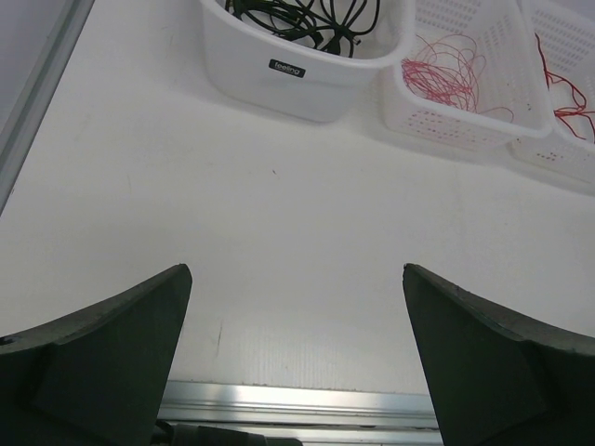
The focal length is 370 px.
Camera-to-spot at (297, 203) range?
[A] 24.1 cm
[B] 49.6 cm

B

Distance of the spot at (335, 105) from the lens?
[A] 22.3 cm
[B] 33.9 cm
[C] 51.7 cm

C

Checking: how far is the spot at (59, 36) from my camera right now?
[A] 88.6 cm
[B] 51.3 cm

B

